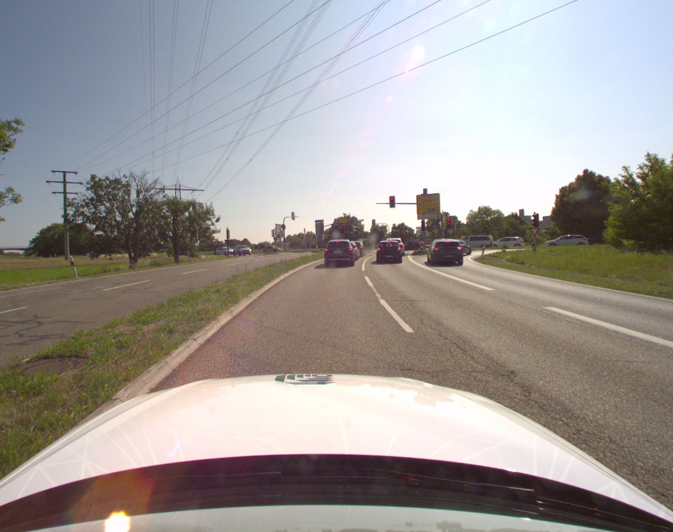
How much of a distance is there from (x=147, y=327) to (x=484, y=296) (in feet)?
26.7

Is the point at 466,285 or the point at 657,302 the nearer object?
the point at 657,302

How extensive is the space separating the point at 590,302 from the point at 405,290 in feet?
13.9

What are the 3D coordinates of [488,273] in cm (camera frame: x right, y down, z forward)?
(629, 26, 1578)

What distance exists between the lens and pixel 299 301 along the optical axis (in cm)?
875

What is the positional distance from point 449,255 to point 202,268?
564 inches

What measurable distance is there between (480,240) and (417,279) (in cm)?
3679

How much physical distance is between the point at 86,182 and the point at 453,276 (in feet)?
74.8

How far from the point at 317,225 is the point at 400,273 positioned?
55.0 m

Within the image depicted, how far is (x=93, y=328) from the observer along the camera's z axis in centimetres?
520

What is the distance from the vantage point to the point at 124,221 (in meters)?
23.4

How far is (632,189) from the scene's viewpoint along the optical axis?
88.6 ft

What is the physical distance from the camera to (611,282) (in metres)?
12.4

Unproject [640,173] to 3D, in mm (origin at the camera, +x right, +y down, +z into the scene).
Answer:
(21221, -6582, 27075)

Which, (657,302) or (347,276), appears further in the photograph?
(347,276)

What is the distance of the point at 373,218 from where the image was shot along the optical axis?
222 ft

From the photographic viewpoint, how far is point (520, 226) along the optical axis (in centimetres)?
8461

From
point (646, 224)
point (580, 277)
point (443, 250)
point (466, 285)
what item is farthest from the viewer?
point (646, 224)

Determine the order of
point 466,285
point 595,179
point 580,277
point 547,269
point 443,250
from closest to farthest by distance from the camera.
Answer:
point 466,285 → point 580,277 → point 547,269 → point 443,250 → point 595,179

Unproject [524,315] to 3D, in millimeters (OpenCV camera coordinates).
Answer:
(3614, 920, 7447)

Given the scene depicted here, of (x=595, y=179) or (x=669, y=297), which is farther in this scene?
(x=595, y=179)

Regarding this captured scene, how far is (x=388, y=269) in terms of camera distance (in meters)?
18.2

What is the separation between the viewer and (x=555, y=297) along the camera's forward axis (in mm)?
9435
